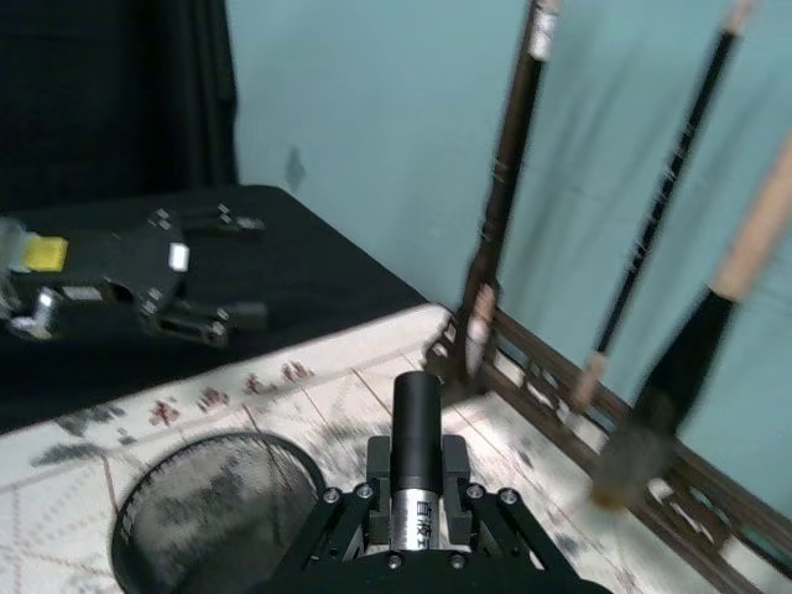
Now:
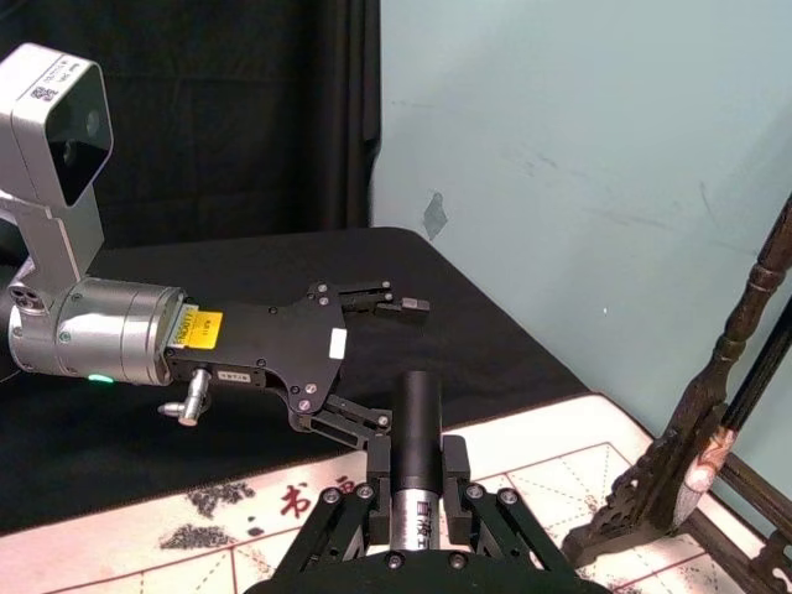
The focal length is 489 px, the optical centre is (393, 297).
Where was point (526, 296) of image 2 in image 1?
[376, 230]
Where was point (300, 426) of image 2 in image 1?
[150, 329]
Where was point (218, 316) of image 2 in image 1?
[62, 243]
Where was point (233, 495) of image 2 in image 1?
[102, 416]
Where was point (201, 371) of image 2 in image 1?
[46, 289]
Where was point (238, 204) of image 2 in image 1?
[94, 171]
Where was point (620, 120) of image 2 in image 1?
[430, 65]
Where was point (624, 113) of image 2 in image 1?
[432, 58]
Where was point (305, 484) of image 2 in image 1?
[174, 399]
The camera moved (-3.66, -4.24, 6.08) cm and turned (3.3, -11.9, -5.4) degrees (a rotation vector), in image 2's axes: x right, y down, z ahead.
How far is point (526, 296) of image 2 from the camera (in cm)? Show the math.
In image 1: (376, 230)
Lens distortion: small
With the camera's turn undone = (376, 230) rotated by (-3.3, 11.9, 5.4) degrees = (483, 261)
Shift in x = 483 − 526 = -43 px
Pixels from centre = 483 − 393 = 90 px
Depth = (focal length × move right − pixels from centre × move ahead) / shift = (489 × (-3.66) − 90 × 6.08) / (-43) = (-1789.74 − 547.2) / (-43) = -2336.94 / (-43) = 54.3 cm
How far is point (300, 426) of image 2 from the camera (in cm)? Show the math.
In image 1: (150, 329)
Lens distortion: small
With the camera's turn undone = (150, 329) rotated by (-3.3, 11.9, 5.4) degrees = (263, 337)
Shift in y = 337 − 426 = -89 px
Pixels from centre = 337 − 297 = 40 px
Depth = (focal length × move down − pixels from centre × move ahead) / shift = (489 × (-4.24) − 40 × 6.08) / (-89) = (-2073.36 − 243.2) / (-89) = -2316.56 / (-89) = 26.0 cm
